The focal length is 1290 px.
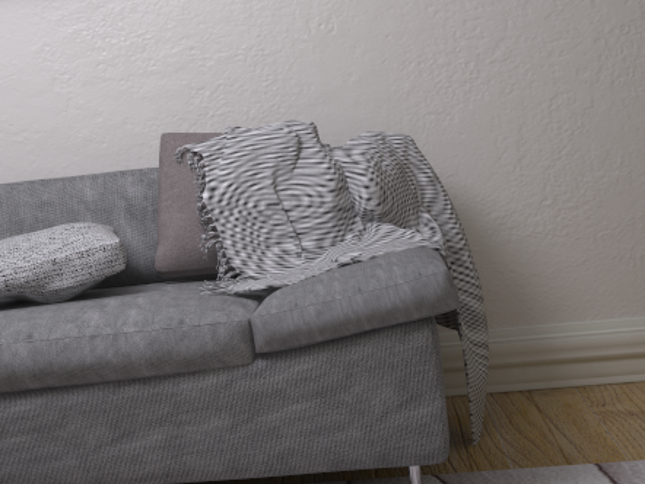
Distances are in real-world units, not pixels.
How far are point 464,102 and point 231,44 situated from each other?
0.69 metres

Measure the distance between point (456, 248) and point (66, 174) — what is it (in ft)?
3.88

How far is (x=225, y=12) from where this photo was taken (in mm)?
3715

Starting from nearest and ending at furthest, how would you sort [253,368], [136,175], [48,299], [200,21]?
[253,368], [48,299], [136,175], [200,21]

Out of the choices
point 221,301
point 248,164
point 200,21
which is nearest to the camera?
point 221,301

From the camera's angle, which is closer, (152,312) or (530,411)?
(152,312)

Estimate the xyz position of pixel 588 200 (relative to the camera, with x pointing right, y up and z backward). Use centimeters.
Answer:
(75, 12, -372)

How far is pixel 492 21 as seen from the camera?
3686 mm

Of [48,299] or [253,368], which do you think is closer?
[253,368]

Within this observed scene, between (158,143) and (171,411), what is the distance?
1.29 metres

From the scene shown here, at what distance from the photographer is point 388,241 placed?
312 centimetres

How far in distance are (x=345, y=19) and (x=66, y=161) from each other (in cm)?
92

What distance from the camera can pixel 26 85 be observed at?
3759mm

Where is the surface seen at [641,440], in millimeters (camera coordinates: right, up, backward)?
(740, -462, -3101)

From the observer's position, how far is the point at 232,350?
2.62 meters

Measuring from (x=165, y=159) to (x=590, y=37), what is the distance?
1261 millimetres

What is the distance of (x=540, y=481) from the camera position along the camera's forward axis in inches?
110

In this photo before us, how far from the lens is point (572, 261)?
3736 millimetres

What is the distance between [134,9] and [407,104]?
0.84 metres

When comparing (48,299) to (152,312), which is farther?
(48,299)

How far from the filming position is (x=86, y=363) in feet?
8.62

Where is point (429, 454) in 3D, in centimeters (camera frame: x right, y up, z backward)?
(21, -42, -264)

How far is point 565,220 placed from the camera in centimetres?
373
